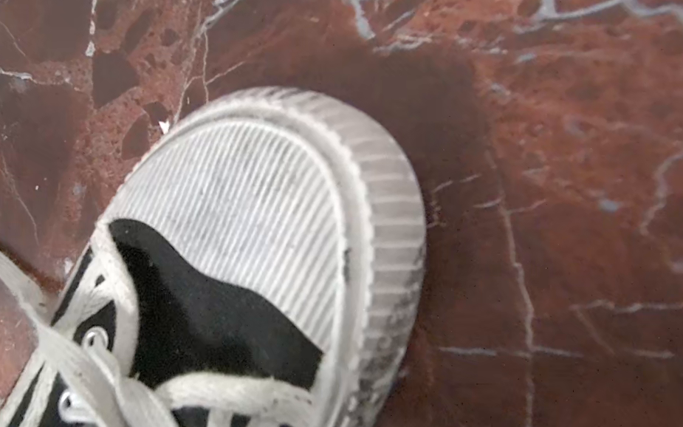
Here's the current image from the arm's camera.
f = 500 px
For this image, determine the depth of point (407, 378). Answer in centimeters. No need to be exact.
The depth is 13 cm.

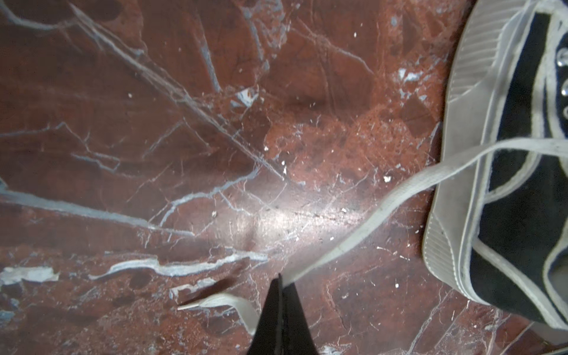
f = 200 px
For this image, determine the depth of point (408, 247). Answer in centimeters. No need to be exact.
The depth is 19 cm.

